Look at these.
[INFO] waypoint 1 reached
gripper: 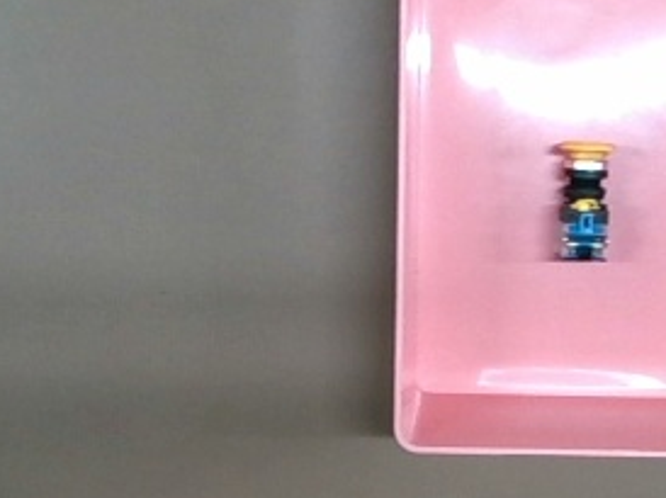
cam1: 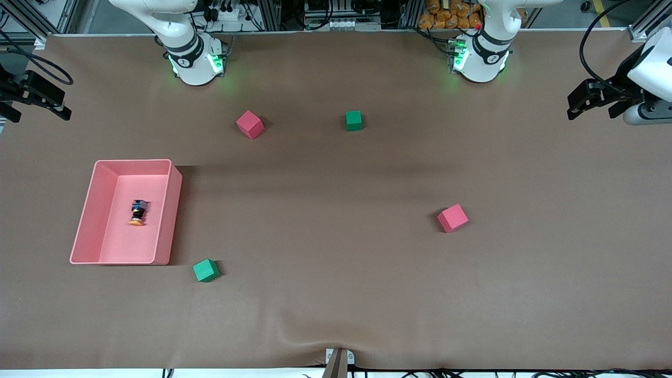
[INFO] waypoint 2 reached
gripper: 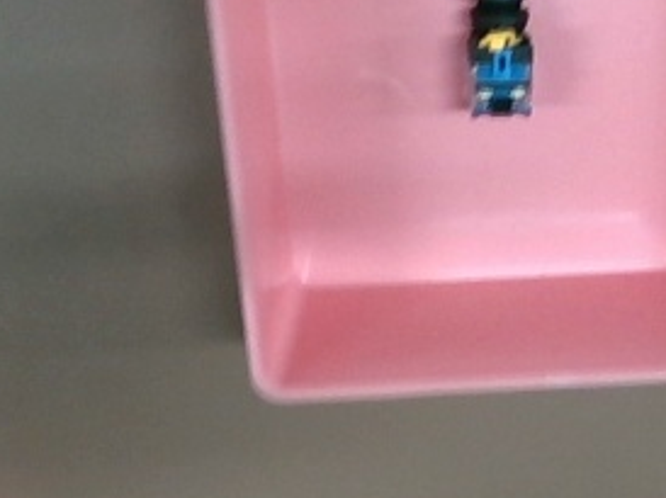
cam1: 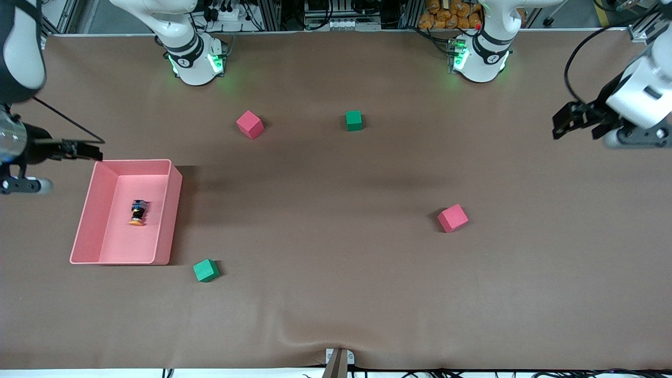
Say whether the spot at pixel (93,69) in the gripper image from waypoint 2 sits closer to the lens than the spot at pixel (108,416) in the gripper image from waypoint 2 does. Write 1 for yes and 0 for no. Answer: 1
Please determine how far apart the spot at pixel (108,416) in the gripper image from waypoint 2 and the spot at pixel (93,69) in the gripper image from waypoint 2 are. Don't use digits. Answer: twenty-one centimetres
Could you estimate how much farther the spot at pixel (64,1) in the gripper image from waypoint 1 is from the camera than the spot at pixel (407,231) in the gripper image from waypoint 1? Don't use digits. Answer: nine centimetres
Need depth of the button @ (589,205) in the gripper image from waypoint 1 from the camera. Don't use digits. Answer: sixty-one centimetres
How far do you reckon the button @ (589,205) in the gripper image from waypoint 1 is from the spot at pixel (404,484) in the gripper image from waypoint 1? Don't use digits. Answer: twenty-four centimetres
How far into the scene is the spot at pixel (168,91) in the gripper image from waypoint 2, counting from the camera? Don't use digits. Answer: forty-nine centimetres
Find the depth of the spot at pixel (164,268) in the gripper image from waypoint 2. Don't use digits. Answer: fifty-three centimetres
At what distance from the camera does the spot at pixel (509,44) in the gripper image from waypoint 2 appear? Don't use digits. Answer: forty-three centimetres
